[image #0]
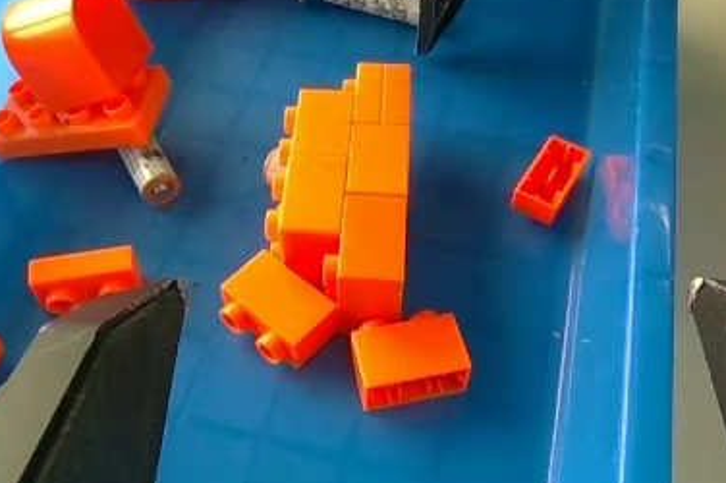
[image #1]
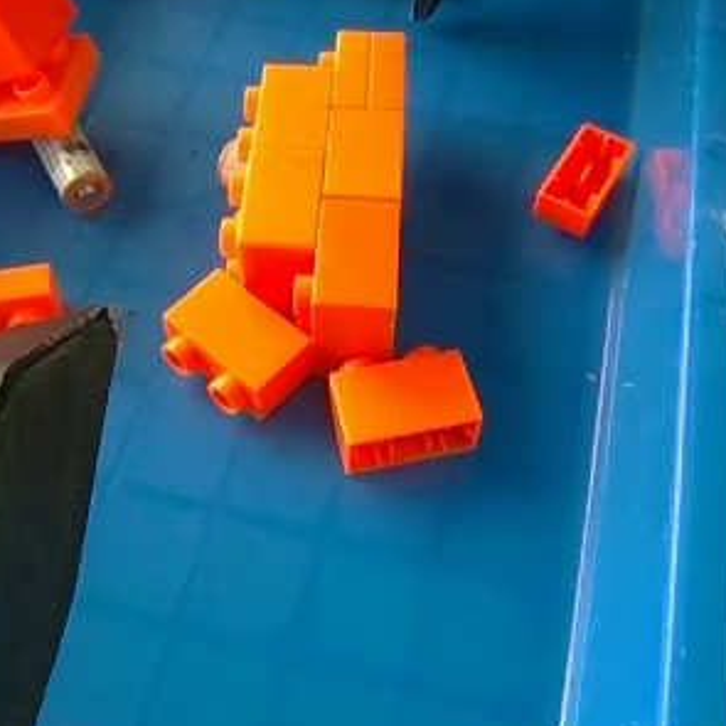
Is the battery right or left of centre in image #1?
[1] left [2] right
1

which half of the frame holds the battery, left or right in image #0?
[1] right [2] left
2

